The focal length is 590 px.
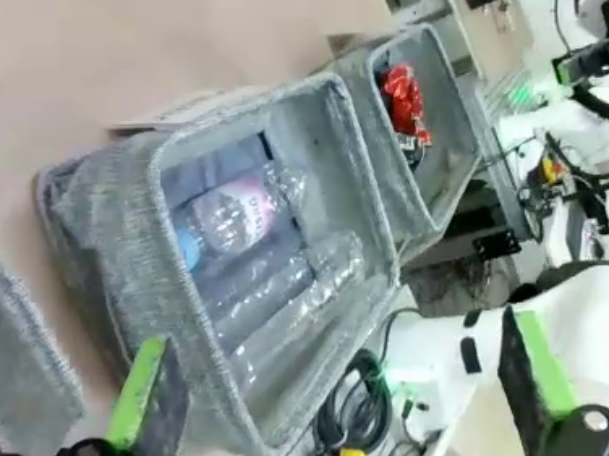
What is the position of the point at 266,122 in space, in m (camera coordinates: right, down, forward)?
(-0.036, -0.100, 0.548)

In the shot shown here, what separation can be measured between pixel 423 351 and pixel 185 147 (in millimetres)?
561

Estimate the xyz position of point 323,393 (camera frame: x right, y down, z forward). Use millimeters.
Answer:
(14, 127, 439)

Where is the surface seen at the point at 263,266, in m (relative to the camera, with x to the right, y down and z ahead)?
(-0.037, 0.034, 0.528)

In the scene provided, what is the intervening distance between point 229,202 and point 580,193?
2118mm

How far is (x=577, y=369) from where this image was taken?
26.99 inches

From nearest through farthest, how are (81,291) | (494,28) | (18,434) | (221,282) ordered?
1. (18,434)
2. (81,291)
3. (221,282)
4. (494,28)

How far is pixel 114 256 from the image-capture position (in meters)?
0.326

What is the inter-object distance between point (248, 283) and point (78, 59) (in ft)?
0.771

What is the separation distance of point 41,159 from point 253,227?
8.22 inches

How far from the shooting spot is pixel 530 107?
77.19 inches

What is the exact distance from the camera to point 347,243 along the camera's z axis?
59.8 cm

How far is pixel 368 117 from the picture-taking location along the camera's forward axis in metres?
0.621

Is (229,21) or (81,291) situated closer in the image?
(81,291)

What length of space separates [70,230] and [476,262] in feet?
6.102

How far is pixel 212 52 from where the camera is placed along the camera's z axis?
54.4 centimetres

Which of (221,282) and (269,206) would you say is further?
(269,206)

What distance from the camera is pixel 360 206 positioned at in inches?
22.90

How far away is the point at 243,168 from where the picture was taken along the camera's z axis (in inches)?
21.05

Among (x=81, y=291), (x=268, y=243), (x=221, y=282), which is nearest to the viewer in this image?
(x=81, y=291)

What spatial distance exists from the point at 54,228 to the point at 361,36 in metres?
0.556

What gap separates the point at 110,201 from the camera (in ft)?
1.065

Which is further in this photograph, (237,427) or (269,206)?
(269,206)
